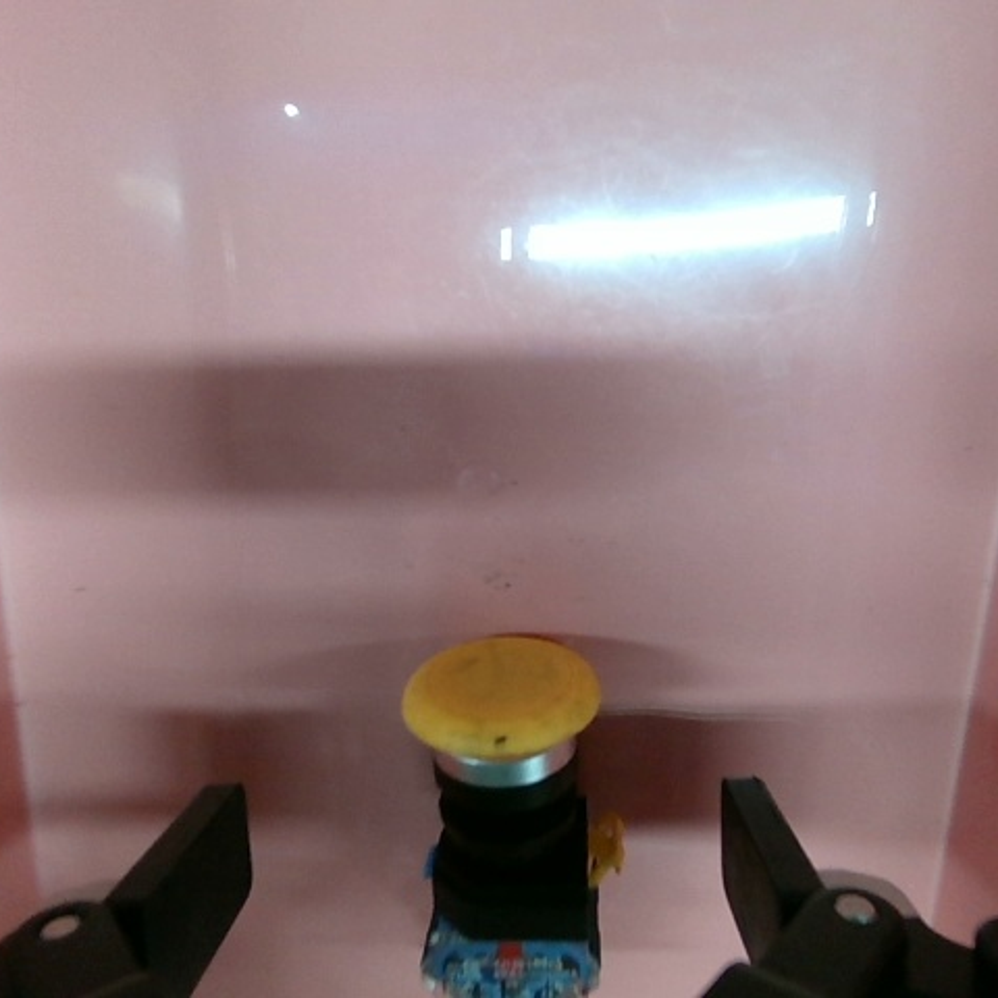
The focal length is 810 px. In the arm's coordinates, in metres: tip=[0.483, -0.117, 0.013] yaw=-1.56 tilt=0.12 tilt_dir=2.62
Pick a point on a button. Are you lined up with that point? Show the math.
Button: at (504, 811)
Spot straight below the gripper: (486, 795)
Error right in the image ≈ 0.004 m
Error up in the image ≈ 0.003 m
Image right, in the arm's axes = (cos(yaw), sin(yaw)) = (cos(-1.56), sin(-1.56)) = (0.011, -1.000)
Image up, in the arm's axes = (-sin(yaw), cos(yaw)) = (1.000, 0.011)
Move = error right × image right + error up × image up = 0.004 × (0.011, -1.000) + 0.003 × (1.000, 0.011) = (0.003, -0.004) m
Goal = tip + move = (0.483, -0.117) + (0.003, -0.004) = (0.486, -0.121) m
Distance to move = √(0.003² + (-0.004)²) = 0.005 m
Lined up (within 0.02 m)? 0.005 < 0.02, so yes
